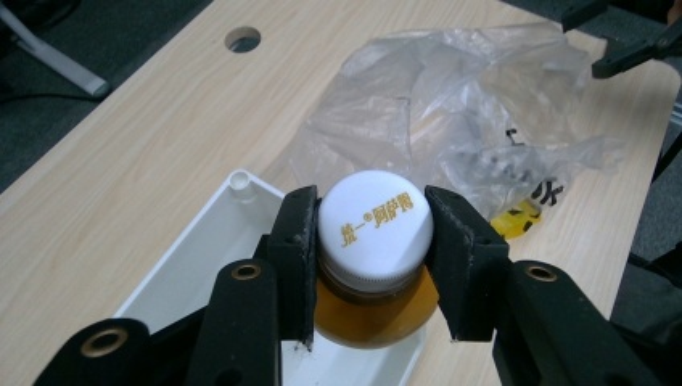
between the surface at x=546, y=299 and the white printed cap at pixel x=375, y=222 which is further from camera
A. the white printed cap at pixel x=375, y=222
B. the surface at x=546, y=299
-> A
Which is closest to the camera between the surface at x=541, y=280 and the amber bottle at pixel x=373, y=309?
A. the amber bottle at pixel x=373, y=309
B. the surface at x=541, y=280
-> B
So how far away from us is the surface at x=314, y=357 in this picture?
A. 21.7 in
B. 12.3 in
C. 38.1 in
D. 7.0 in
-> B
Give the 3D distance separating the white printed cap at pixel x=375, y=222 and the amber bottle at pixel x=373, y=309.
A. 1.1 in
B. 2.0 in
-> A
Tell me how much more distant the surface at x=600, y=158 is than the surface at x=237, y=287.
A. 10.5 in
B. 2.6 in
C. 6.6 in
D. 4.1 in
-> A
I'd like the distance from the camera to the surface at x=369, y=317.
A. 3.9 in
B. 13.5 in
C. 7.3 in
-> A
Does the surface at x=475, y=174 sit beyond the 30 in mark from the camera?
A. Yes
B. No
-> B
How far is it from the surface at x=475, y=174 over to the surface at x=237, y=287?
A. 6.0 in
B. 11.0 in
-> B
